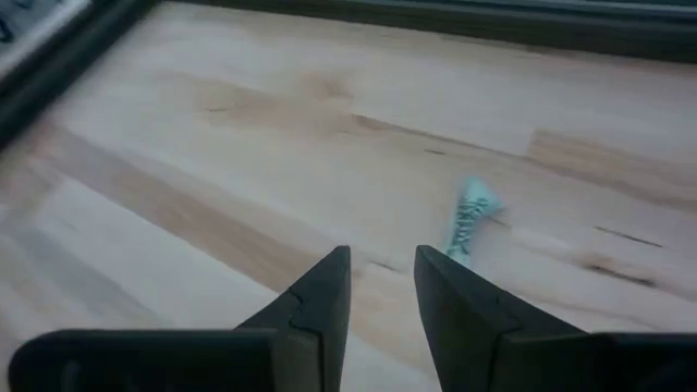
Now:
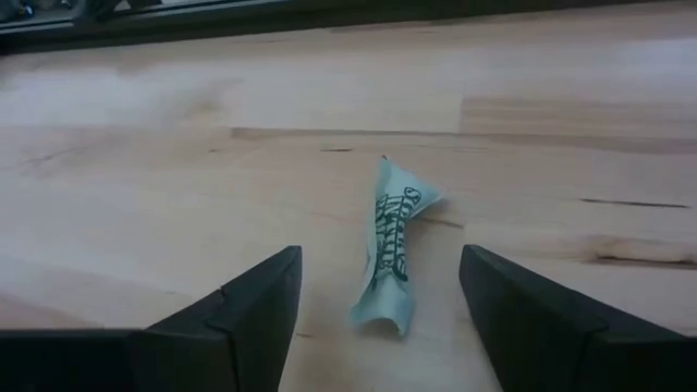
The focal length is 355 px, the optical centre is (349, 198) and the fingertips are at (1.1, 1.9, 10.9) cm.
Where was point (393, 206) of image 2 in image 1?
[469, 208]
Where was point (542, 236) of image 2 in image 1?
[561, 246]
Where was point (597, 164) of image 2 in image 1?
[615, 206]
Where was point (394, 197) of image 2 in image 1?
[471, 202]
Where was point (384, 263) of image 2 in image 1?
[457, 242]
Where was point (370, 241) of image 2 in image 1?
[450, 226]
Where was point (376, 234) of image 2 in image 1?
[455, 223]
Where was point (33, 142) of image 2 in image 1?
[206, 92]
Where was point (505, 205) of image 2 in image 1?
[543, 220]
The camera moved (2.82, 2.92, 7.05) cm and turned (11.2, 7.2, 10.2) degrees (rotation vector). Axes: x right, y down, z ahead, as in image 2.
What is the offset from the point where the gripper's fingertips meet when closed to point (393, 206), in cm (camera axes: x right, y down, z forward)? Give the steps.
Same point in image 1: (469, 208)
Lens distortion: small
With the camera's turn undone = (469, 208) rotated by (-11.2, -7.2, -10.2) degrees = (429, 259)
Shift in y = 259 - 206 = 53 px
Pixels from centre = 259 - 198 = 61 px
Depth = (focal length * move down - pixels from centre * move ahead) / shift = (355 * 2.92 - 61 * 7.05) / 53 = (1036.6 - 430.05) / 53 = 606.55 / 53 = 11.4 cm
Right of the camera = (x - centre x) * depth / focal length = (393 - 349) * 11.4 / 355 = 1.4 cm
Down from the camera = (y - centre y) * depth / focal length = (206 - 198) * 11.4 / 355 = 0.3 cm
From the fingertips = (right, down, depth) - fingertips = (1.4, 0.3, 11.4) - (1.1, 1.9, 10.9) = (0.3, -1.6, 0.5) cm
Between the fingers? maybe
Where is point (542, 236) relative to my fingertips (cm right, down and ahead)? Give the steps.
Same point in image 1: (561, 246)
Lens distortion: small
With the camera's turn undone = (561, 246) rotated by (-11.2, -7.2, -10.2) degrees = (521, 279)
Shift in y = 279 - 236 = 43 px
Pixels from centre = 279 - 198 = 81 px
Depth = (focal length * move down - pixels from centre * move ahead) / shift = (355 * 2.92 - 81 * 7.05) / 43 = (1036.6 - 571.05) / 43 = 465.55 / 43 = 10.8 cm
Right of the camera = (x - centre x) * depth / focal length = (542 - 349) * 10.8 / 355 = 5.9 cm
Down from the camera = (y - centre y) * depth / focal length = (236 - 198) * 10.8 / 355 = 1.2 cm
From the fingertips = (right, down, depth) - fingertips = (5.9, 1.2, 10.8) - (1.1, 1.9, 10.9) = (4.8, -0.7, -0.1) cm
Between the fingers? maybe
